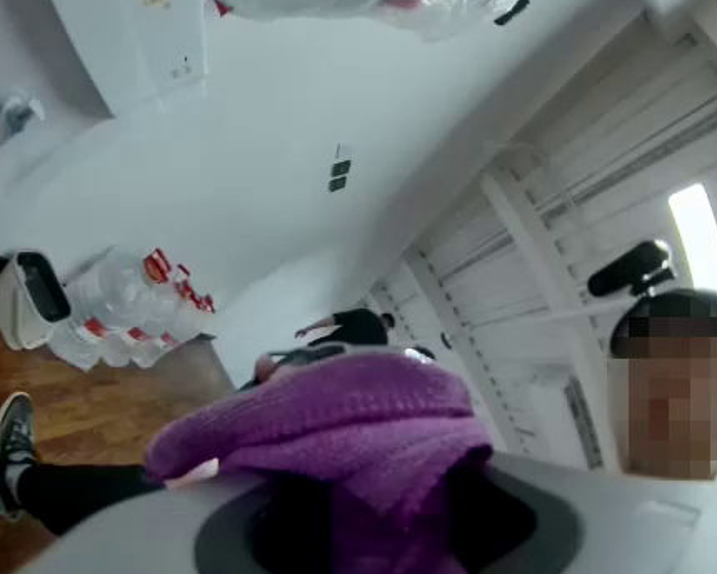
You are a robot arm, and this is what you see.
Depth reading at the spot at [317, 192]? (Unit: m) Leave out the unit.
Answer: 1.20
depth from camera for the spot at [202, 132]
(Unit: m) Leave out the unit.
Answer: 0.59
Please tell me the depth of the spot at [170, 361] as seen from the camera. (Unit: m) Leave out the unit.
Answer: 1.35
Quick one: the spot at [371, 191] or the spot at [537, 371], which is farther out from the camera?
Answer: spot at [537, 371]
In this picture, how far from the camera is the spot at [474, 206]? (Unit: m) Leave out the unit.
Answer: 2.34
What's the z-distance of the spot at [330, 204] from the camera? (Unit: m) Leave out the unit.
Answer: 1.36
